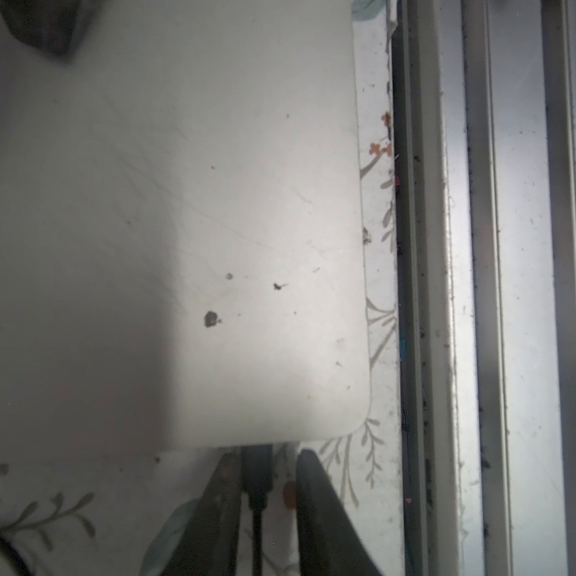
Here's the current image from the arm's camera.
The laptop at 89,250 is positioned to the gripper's left.
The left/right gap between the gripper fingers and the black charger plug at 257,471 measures 6 millimetres left.
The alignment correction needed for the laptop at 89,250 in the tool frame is 52 millimetres left and 56 millimetres up.
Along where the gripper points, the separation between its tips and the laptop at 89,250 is 22 millimetres.
